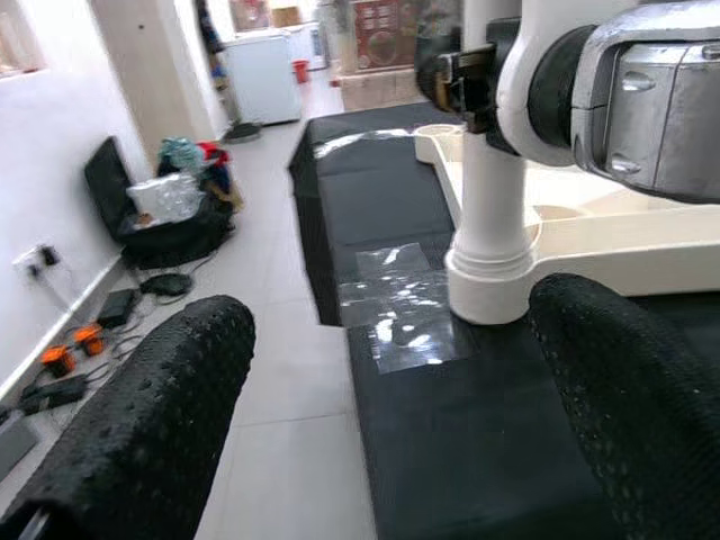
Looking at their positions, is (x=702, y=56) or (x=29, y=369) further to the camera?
(x=29, y=369)

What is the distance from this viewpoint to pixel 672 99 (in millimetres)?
123

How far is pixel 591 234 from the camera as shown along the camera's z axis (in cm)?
34.7

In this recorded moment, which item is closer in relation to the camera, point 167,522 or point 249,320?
point 167,522

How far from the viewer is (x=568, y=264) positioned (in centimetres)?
30.0

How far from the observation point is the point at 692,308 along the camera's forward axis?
1.006 feet

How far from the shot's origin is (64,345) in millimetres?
1395

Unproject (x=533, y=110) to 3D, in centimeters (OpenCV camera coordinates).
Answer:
(7.0, -6.6, 18.9)

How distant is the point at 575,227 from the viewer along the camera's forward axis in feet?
1.14

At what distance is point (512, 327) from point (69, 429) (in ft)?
0.93

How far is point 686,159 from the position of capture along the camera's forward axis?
0.12m

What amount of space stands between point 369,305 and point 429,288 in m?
0.05

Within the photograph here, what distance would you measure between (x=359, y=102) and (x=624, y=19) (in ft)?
4.36

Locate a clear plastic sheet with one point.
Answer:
(401,304)

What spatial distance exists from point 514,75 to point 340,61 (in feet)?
4.50

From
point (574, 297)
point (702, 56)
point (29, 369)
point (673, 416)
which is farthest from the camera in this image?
point (29, 369)

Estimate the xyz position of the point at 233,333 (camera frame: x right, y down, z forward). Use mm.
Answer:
(-26, 12, 89)

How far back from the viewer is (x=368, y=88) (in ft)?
4.52
